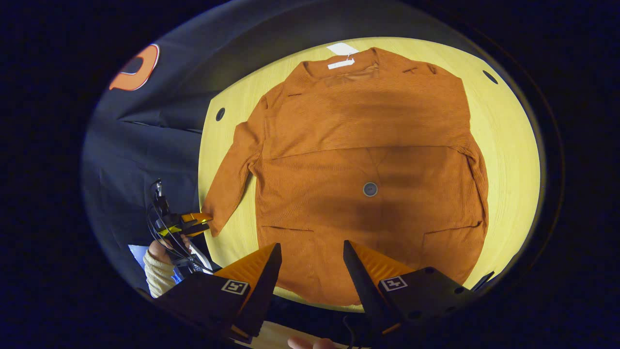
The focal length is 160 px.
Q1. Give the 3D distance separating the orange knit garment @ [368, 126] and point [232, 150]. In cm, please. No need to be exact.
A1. Best guess: 33 cm.

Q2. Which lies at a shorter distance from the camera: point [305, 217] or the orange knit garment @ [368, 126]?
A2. The orange knit garment @ [368, 126], by the look of it.

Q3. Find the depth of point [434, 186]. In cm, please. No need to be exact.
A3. 17 cm from the camera.

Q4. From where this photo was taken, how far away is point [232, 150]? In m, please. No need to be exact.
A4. Estimated at 0.36 m.

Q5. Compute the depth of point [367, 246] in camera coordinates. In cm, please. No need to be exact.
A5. Somewhere near 21 cm.

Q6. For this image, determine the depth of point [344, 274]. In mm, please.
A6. 219 mm.

